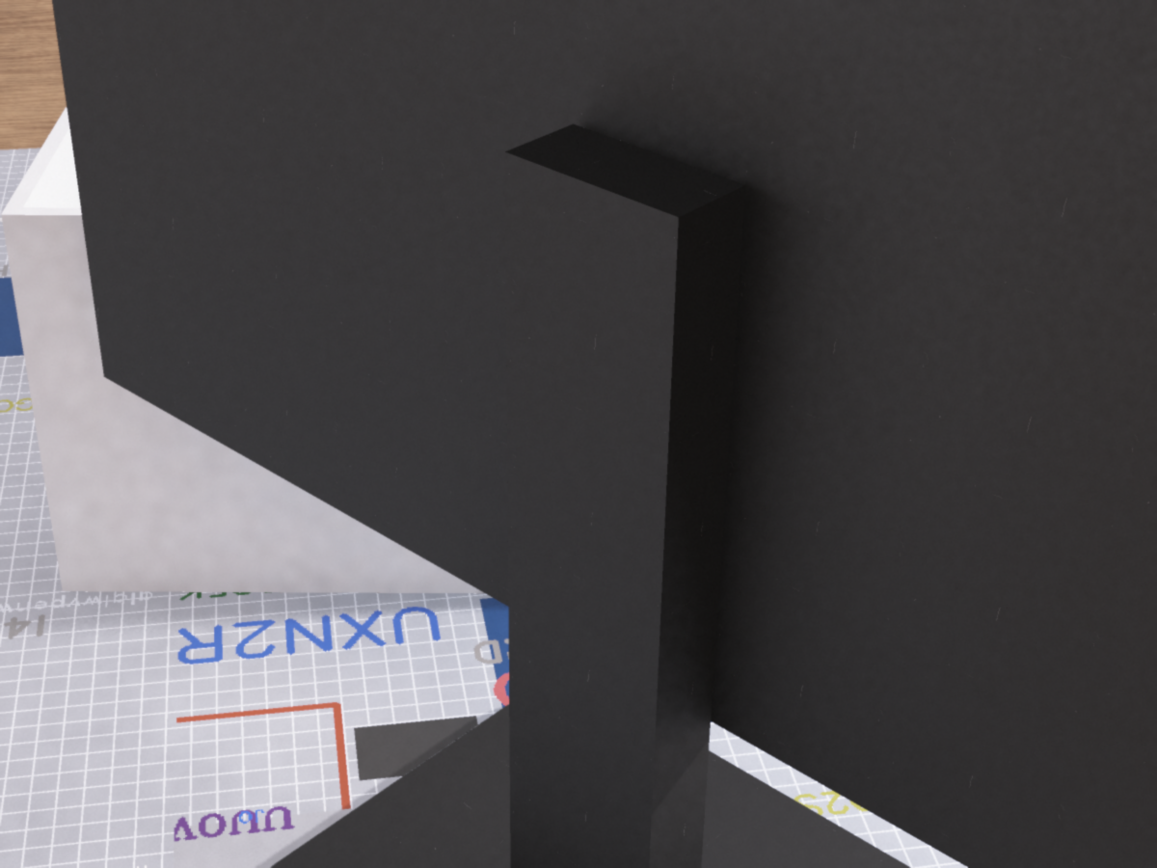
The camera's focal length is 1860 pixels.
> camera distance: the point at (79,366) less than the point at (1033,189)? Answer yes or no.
No
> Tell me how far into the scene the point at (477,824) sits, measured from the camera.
64.0 centimeters
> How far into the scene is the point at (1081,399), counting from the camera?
40.1 centimeters
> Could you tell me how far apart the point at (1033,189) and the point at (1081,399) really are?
4.7 centimeters
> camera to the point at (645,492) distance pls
46.9 centimeters
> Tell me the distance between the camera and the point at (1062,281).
39.3 centimeters
